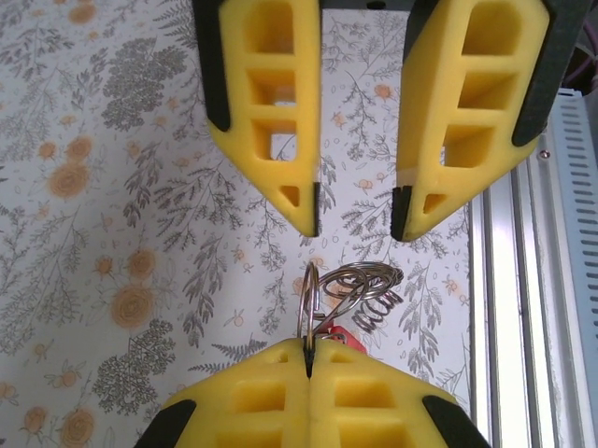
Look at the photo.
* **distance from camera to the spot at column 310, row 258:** 35.1 centimetres
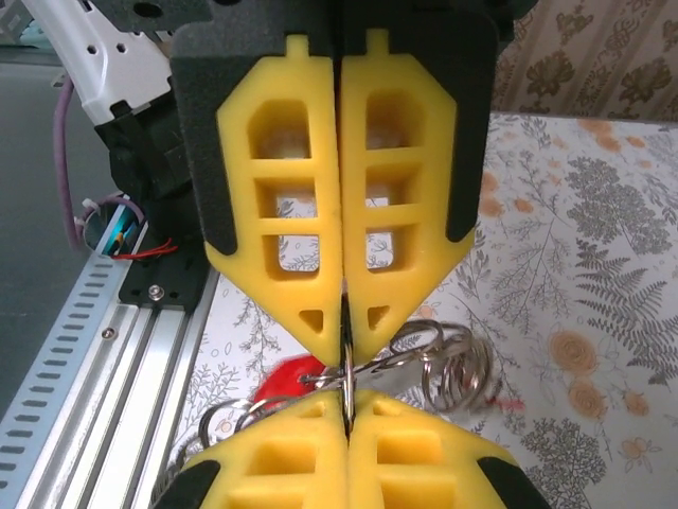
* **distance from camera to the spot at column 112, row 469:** 29.1 centimetres
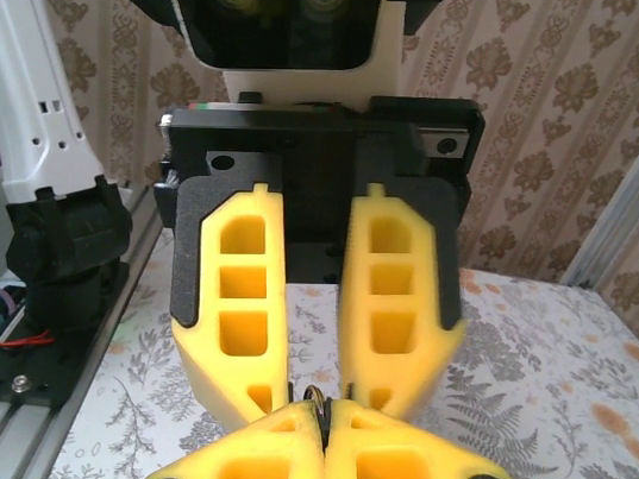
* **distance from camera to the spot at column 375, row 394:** 10.1 centimetres
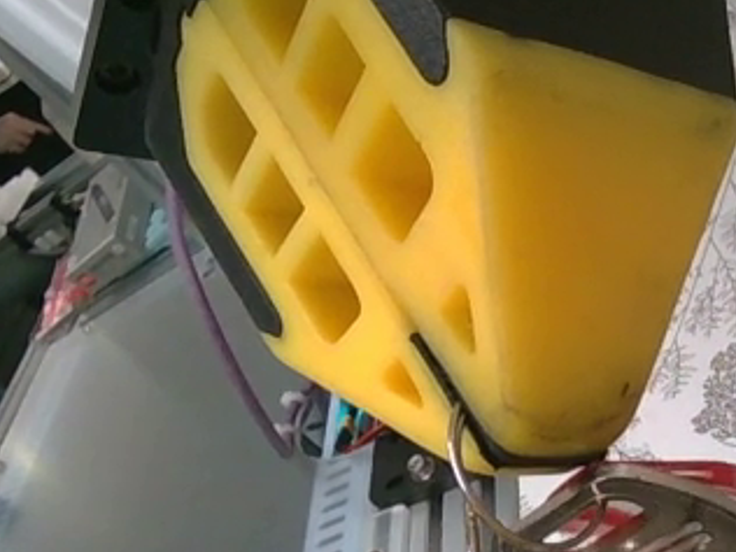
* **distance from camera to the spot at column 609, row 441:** 8.9 centimetres
